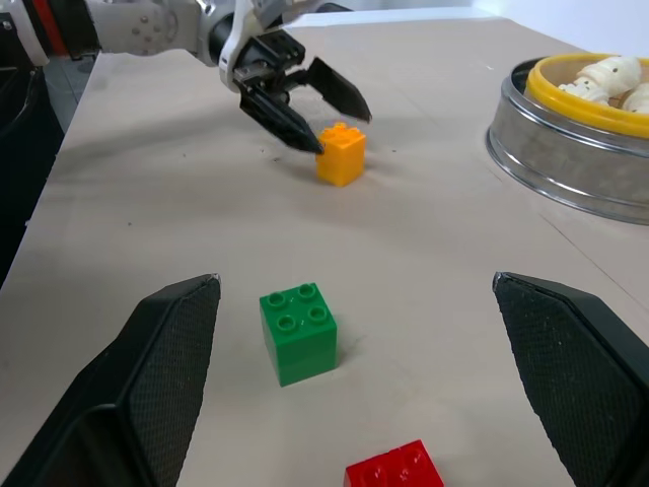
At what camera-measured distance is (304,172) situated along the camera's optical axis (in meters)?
0.34

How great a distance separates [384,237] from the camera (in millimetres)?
283

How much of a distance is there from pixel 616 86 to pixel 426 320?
0.31 meters

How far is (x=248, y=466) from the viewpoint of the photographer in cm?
17.0

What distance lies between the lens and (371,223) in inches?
11.61

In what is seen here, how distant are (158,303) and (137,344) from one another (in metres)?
0.01

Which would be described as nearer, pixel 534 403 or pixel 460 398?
pixel 534 403

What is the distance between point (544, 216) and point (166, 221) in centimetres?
28.7

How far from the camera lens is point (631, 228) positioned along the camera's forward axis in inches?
11.84

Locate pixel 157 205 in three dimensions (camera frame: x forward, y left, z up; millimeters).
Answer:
(306, 124, 29)

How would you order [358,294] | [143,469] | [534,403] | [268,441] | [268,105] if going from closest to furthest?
[143,469]
[534,403]
[268,441]
[358,294]
[268,105]

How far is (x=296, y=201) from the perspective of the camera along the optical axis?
1.024 ft

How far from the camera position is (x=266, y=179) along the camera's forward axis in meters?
0.33

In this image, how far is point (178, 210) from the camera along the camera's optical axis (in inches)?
11.88

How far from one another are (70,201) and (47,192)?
0.087 ft

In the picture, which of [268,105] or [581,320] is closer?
[581,320]

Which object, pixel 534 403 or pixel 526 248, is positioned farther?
pixel 526 248

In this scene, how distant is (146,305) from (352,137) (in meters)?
0.27

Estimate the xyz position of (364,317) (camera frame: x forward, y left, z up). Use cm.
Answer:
(23.1, -2.6, -4.3)

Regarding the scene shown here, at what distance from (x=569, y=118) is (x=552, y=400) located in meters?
0.29

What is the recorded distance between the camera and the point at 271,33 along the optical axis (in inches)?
12.18

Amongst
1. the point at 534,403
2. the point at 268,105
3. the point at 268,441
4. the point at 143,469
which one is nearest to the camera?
the point at 143,469

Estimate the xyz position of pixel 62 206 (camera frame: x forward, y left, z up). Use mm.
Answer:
(304, 197, 28)
